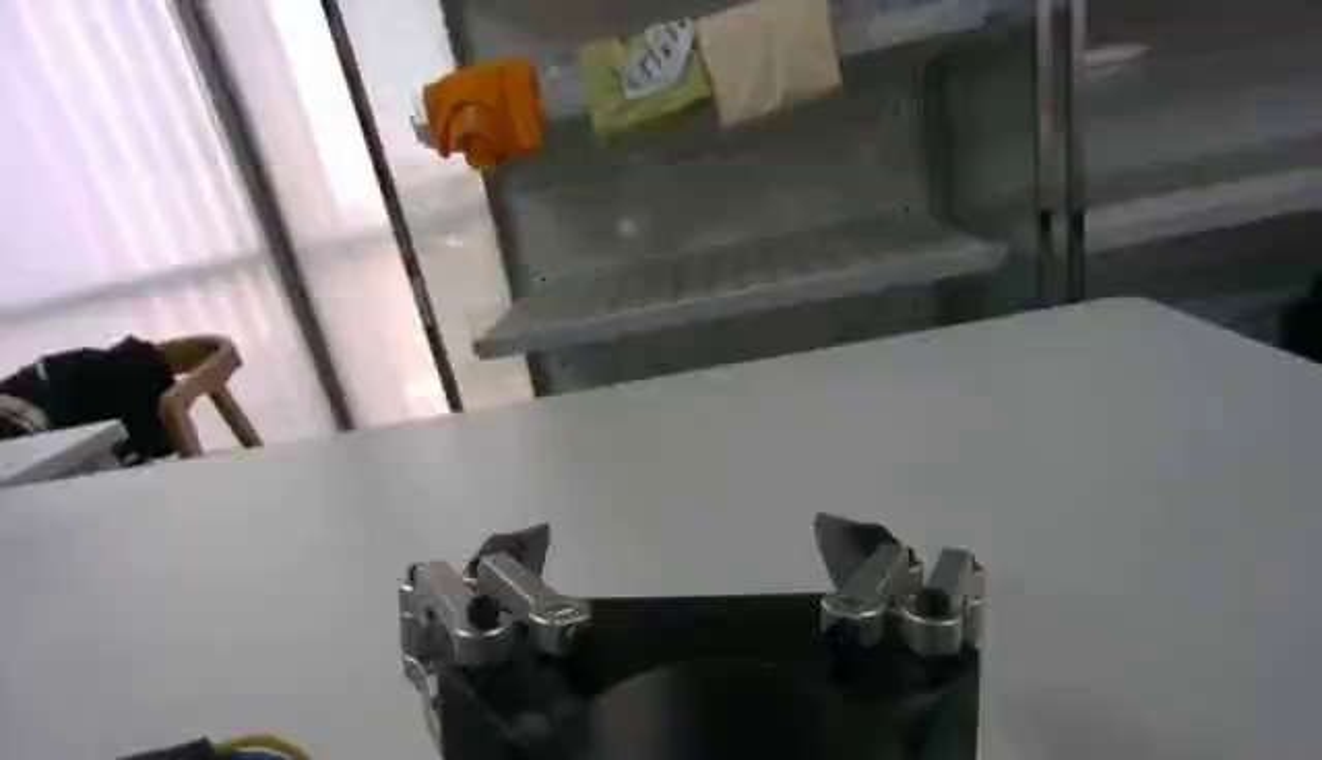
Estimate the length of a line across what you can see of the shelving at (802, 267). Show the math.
Actual span: about 86.8 cm
Endpoints: (496, 322), (972, 237)
Span in pixels = sqrt((972 - 496)^2 + (322 - 237)^2) = 484 px
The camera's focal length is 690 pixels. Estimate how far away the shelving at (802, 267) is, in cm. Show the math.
Depth = focal length * actual span / span in pixels = 690 * 86.8 / 484 = 123.7 cm
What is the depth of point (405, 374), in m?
1.924
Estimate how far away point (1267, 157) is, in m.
1.362
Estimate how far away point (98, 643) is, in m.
0.400
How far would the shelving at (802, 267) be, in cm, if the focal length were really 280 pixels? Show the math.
Depth = focal length * actual span / span in pixels = 280 * 86.8 / 484 = 50.2 cm
